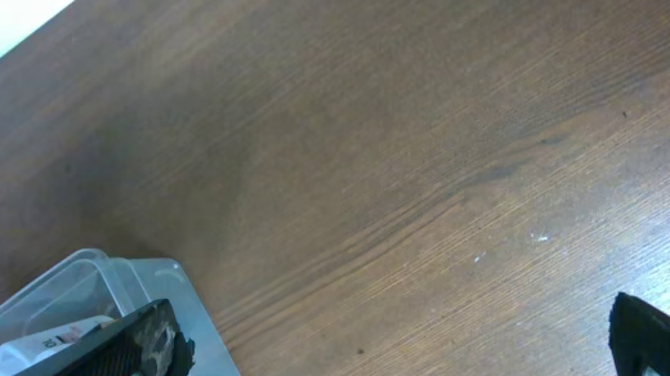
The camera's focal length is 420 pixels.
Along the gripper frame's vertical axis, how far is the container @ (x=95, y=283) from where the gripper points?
Move the gripper 14.6 centimeters down.
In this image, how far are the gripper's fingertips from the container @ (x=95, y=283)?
Something like 32.7 centimeters.
